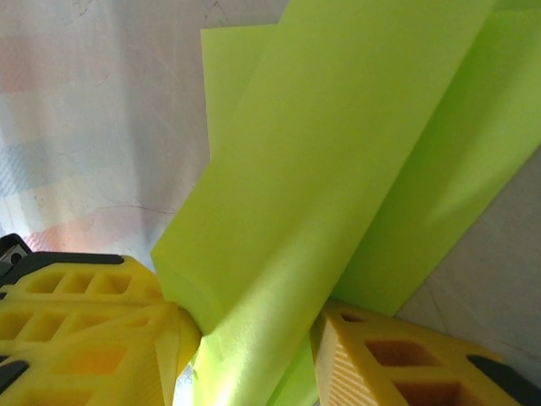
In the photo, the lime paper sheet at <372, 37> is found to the right of the gripper.
